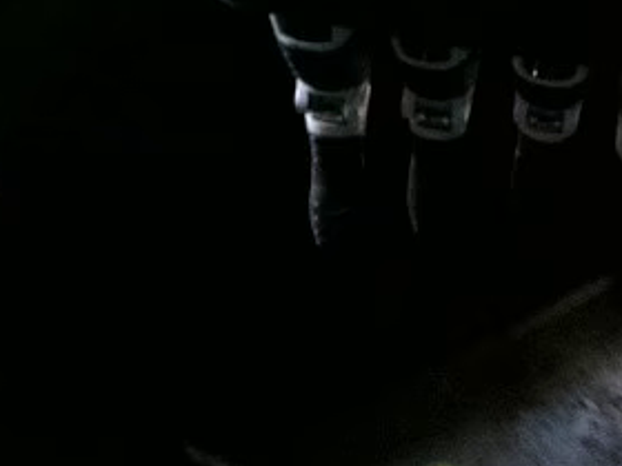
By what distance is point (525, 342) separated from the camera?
1.336 feet

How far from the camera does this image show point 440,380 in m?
0.425

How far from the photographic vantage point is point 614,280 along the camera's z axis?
394 mm

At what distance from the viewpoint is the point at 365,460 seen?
0.430 meters

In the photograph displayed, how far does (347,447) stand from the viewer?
0.437 metres

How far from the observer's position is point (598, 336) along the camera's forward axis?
389mm

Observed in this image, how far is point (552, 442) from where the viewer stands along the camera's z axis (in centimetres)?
38.2

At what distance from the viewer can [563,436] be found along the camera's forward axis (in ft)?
1.249
